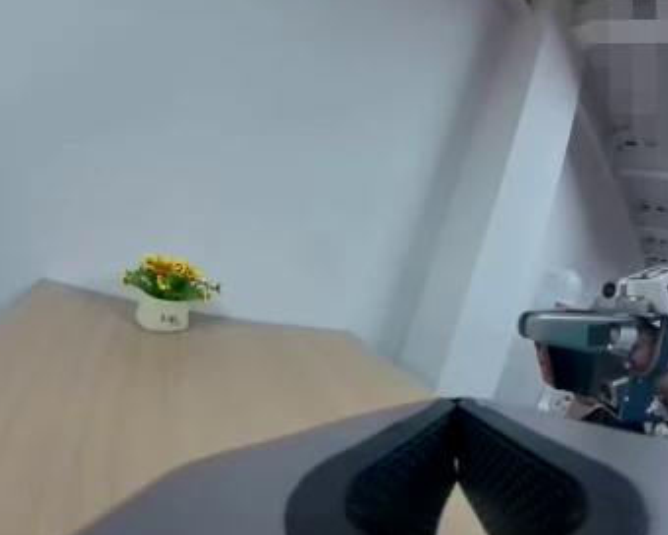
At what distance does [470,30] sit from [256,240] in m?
1.262

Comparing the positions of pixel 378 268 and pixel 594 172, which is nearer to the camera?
pixel 378 268

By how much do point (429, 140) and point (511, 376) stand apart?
4.430 ft

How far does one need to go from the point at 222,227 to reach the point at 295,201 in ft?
0.749

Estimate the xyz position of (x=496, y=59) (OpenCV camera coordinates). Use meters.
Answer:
(0.712, -1.033, 1.107)

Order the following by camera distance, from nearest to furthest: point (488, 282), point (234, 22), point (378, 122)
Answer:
point (234, 22), point (378, 122), point (488, 282)

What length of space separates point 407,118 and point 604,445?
3.844 ft

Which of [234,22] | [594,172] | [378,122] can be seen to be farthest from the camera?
[594,172]

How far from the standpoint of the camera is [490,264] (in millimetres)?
1075

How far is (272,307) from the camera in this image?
3.309 ft

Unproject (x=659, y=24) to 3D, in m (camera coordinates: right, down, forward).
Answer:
(1.409, -1.216, 0.581)

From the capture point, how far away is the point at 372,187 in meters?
1.047

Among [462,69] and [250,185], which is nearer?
[250,185]

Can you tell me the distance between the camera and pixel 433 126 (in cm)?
107.7

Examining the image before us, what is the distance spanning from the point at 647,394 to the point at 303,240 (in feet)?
3.091

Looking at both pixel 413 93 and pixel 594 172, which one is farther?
pixel 594 172

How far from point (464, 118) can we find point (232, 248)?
3.460ft

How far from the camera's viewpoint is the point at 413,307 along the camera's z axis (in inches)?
49.27

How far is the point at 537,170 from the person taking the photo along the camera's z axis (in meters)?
1.084

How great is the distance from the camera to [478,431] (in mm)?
79

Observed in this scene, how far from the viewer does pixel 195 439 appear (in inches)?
16.60

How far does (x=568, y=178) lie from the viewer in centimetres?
167.5

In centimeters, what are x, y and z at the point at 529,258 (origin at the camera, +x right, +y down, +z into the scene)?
(90.8, -3.8, 119.0)
